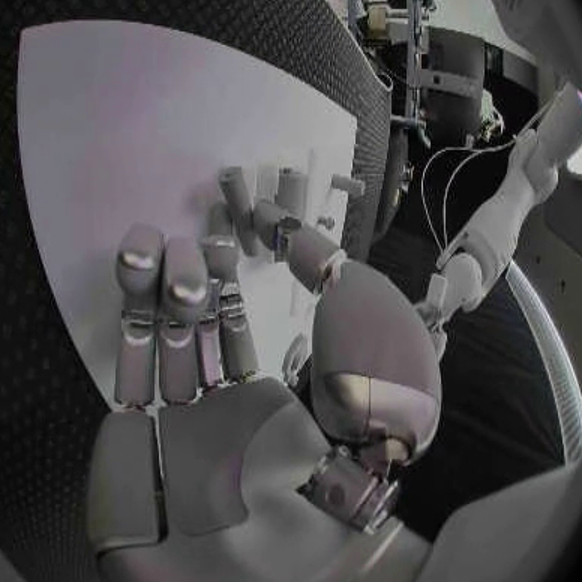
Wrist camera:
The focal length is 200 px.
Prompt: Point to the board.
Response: [131, 129]

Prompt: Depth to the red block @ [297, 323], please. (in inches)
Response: no red block in this image

